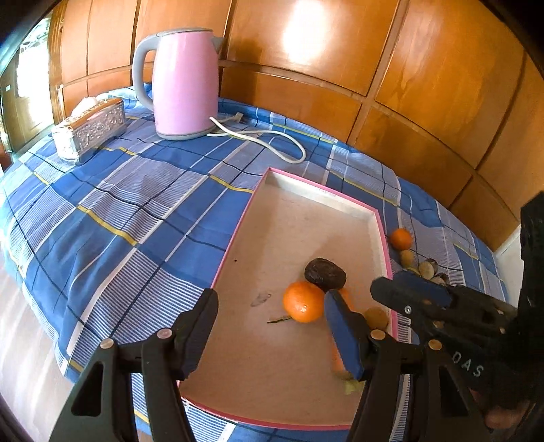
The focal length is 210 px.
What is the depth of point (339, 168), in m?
0.40
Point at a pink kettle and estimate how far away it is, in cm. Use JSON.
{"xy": [183, 85], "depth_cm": 28.5}
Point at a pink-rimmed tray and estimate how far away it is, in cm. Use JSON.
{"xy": [340, 201], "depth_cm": 30.4}
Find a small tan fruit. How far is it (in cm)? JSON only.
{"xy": [375, 316], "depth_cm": 18.8}
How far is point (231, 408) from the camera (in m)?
0.12
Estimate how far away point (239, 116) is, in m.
0.47
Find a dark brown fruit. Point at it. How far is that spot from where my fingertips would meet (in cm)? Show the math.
Where the fingertips would meet: at (269, 291), depth ≈ 13.1 cm
Dark brown fruit: at (324, 274), depth ≈ 19.8 cm
Ahead = object depth - fingertip depth = 19.8 - 13.1 = 6.7 cm
Right of the fingertips ≈ 5.4 cm
Down from the fingertips ≈ 0.3 cm
Distance = sqrt(ahead^2 + right^2 + down^2) = sqrt(6.7^2 + 5.4^2 + 0.3^2) = 8.6 cm
